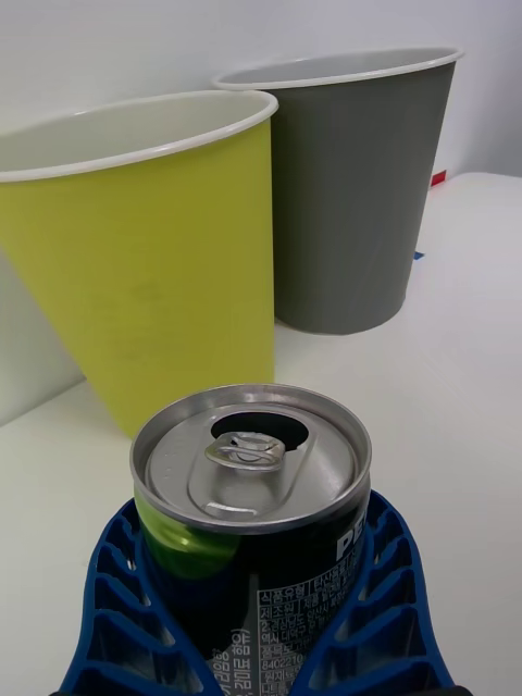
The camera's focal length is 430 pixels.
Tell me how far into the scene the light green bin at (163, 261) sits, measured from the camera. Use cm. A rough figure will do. approx. 24 cm
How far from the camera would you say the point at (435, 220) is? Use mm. approx. 626 mm
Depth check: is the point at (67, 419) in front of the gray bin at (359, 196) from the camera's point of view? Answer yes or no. no
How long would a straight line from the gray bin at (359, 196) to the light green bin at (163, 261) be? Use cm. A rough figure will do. approx. 19 cm
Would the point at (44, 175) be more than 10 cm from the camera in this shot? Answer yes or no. yes
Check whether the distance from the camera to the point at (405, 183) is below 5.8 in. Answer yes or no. no
